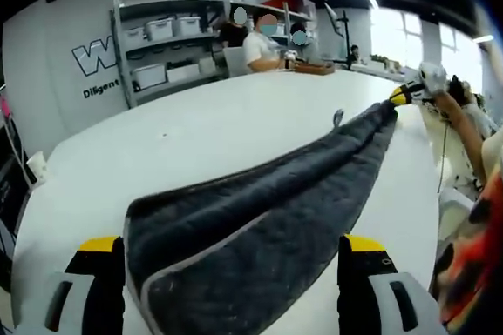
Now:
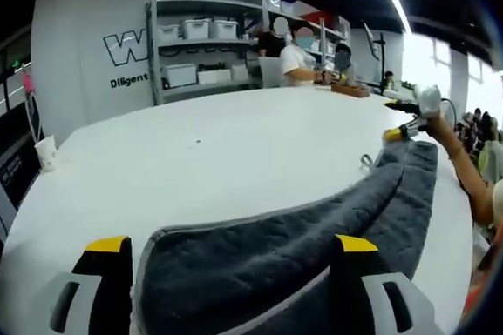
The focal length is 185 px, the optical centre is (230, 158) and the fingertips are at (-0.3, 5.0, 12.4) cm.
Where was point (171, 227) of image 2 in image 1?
[141, 198]
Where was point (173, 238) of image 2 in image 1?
[144, 207]
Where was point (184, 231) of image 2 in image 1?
[152, 198]
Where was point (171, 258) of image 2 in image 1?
[144, 220]
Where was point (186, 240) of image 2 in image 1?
[155, 208]
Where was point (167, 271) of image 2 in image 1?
[142, 230]
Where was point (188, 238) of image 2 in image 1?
[158, 206]
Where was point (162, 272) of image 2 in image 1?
[138, 231]
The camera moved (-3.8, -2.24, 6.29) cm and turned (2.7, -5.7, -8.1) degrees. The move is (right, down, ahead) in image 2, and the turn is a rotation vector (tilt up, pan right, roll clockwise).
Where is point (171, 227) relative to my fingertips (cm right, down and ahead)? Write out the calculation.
Same point in image 1: (141, 198)
Lens distortion: too large to triangulate
Estimated depth ≈ 19.0 cm
Right of the camera ≈ -6.6 cm
Down from the camera ≈ 7.7 cm
Offset = (right, down, depth) - fingertips = (-6.6, 7.7, 19.0) - (-0.3, 5.0, 12.4) = (-6.3, 2.7, 6.6) cm
Would the fingertips close on that exact spot? no
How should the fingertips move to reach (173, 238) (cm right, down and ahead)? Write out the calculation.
Same point in image 1: (144, 207)
Lens distortion: too large to triangulate
Estimated depth ≈ 17.5 cm
Right of the camera ≈ -6.0 cm
Down from the camera ≈ 8.4 cm
Offset = (right, down, depth) - fingertips = (-6.0, 8.4, 17.5) - (-0.3, 5.0, 12.4) = (-5.7, 3.4, 5.1) cm
Would the fingertips close on that exact spot? no
